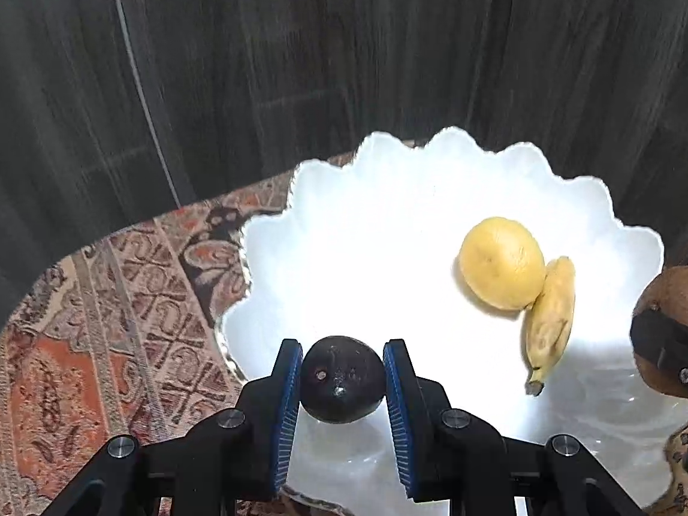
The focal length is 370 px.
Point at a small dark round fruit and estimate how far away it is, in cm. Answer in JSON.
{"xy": [341, 380], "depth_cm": 10.6}
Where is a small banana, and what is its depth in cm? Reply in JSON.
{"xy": [551, 316], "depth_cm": 20.0}
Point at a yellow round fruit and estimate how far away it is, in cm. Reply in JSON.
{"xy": [501, 262], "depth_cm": 20.8}
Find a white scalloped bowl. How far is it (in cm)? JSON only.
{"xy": [322, 232], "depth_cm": 23.7}
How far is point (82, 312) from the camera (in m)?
0.23
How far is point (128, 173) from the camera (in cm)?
34.2
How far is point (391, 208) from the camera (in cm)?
26.4
